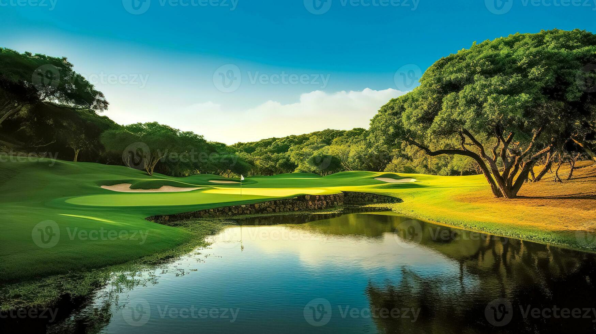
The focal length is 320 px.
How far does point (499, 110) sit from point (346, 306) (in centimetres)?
1540

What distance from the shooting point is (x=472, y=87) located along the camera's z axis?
20250mm

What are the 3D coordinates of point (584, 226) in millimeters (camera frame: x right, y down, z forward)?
(14993, 3089, 16656)

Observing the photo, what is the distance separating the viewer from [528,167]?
23766 millimetres

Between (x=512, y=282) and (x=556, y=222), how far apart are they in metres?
10.1

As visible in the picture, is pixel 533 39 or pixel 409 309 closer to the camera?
pixel 409 309

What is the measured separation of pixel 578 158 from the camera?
38.9m

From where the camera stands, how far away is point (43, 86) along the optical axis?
35.4 meters

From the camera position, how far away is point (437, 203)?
91.5 ft

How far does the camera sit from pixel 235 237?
1838 cm

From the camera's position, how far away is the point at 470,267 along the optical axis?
12.4 metres

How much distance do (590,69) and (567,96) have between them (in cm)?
254

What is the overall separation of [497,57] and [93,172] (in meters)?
49.5

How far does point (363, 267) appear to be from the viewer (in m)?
12.5

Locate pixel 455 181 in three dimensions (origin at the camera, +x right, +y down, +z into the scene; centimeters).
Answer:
(2689, 247, 5444)

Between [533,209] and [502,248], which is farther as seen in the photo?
[533,209]

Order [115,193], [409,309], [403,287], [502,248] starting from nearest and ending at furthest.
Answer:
[409,309] < [403,287] < [502,248] < [115,193]

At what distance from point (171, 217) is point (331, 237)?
449 inches

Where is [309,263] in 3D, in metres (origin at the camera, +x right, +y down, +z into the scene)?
(0.46, 3.96, 13.10)

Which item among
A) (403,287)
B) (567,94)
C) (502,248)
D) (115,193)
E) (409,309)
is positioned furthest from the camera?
(115,193)

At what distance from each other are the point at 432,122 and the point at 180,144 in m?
49.4

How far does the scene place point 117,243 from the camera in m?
13.3

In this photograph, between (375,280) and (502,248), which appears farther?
(502,248)
